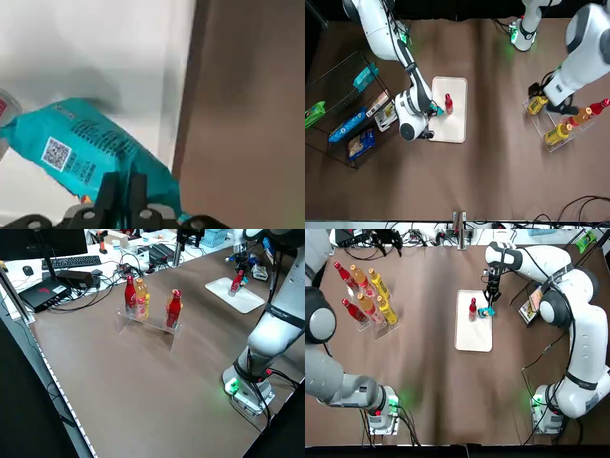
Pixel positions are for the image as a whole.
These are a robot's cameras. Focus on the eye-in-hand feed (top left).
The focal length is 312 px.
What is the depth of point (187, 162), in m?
0.267
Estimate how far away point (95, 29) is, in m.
0.186
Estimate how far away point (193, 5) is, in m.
0.167
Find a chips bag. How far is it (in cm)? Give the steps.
Position in the image: (90, 145)
Edge pixels: (77, 196), (125, 131)
Size in the image = sqrt((125 - 77)^2 + (196 - 131)^2) = 81 px
True size: about 4.2 cm
Depth = focal length * true size / size in the image = 312 * 4.2 / 81 = 16.2 cm
